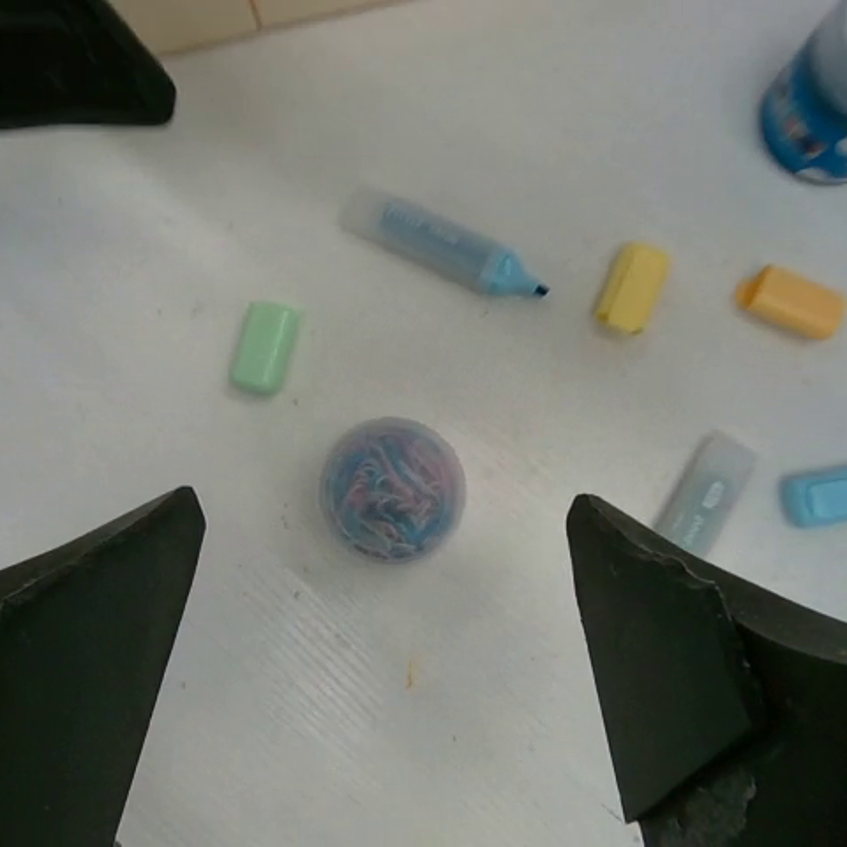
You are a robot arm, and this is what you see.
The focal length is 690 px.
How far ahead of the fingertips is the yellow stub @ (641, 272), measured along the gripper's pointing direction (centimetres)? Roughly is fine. about 18 centimetres
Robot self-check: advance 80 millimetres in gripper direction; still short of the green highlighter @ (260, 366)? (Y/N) Y
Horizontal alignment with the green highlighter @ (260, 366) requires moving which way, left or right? left
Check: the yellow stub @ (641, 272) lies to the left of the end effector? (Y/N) N
